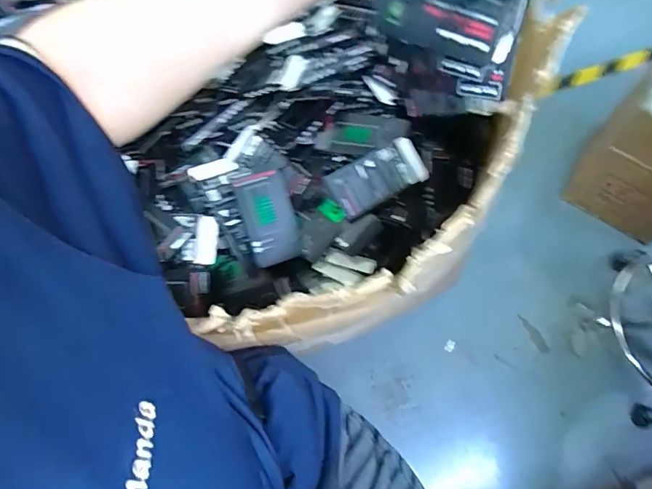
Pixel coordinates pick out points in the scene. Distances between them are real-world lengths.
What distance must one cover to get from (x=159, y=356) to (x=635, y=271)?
3.205 ft

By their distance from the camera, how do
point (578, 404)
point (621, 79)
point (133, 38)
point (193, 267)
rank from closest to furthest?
point (133, 38) < point (193, 267) < point (578, 404) < point (621, 79)

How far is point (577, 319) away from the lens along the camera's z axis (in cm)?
92.4

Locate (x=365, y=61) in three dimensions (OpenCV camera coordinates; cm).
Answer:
(6.7, -30.1, 72.0)

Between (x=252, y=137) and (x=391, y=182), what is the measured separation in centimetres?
23.6

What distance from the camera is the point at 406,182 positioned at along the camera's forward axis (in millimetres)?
702

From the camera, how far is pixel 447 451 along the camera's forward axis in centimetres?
88.0

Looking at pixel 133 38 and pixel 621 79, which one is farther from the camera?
pixel 621 79

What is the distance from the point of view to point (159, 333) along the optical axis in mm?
237

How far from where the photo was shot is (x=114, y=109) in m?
0.33

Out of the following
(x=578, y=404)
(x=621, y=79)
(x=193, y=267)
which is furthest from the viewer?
(x=621, y=79)

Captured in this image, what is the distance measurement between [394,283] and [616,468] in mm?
853

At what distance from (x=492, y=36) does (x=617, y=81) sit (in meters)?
1.15

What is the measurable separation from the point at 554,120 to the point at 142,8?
116.2 centimetres

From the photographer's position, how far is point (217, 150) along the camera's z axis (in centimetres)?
75.9

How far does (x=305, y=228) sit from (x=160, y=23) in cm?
44.0

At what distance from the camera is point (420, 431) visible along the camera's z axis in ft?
2.95

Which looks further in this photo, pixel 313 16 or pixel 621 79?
pixel 621 79

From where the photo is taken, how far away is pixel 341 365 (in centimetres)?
97.7

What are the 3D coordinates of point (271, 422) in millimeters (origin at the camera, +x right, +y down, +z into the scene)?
(-45, 153, 380)

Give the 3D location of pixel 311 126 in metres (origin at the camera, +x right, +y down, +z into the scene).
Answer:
(-0.023, -0.197, 0.737)

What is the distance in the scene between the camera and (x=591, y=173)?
959mm

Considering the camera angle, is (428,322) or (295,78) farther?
(428,322)
